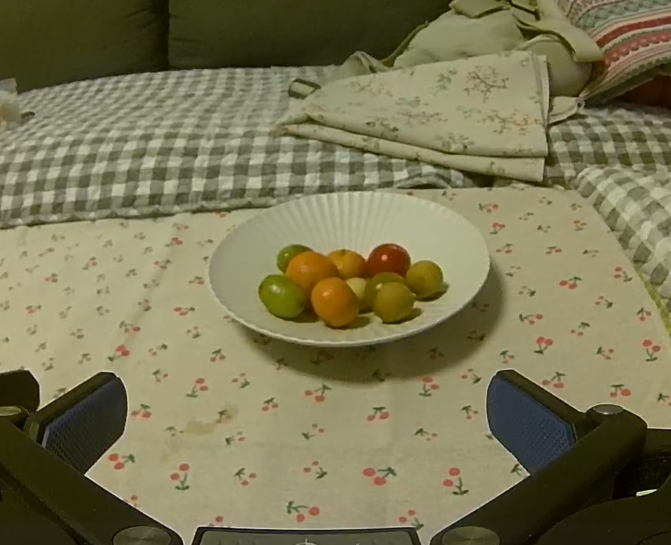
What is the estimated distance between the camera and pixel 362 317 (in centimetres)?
39.8

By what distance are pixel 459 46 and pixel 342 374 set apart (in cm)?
56.8

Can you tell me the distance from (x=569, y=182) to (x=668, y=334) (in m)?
0.26

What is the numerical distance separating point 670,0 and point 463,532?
78.3 centimetres

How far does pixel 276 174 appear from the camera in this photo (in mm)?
580

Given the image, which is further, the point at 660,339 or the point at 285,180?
the point at 285,180

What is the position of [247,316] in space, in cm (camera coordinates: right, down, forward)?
(-6.0, 3.0, 37.6)

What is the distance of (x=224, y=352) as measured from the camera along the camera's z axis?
39.5 centimetres

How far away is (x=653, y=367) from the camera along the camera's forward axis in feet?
1.05

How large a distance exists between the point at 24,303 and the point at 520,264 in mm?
440

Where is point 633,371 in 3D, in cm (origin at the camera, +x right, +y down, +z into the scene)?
(19.3, 6.6, 32.3)

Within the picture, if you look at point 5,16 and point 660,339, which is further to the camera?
point 5,16

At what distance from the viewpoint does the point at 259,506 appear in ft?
0.92

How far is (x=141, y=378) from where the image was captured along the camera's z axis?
37.6 centimetres

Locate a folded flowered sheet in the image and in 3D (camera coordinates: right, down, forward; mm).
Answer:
(426, 119), at (109, -178, 638)

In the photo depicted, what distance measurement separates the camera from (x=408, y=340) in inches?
15.45

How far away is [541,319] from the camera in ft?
1.28

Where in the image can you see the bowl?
[349, 278]

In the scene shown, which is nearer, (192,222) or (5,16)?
(192,222)

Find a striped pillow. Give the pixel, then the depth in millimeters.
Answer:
(661, 16), 581 millimeters
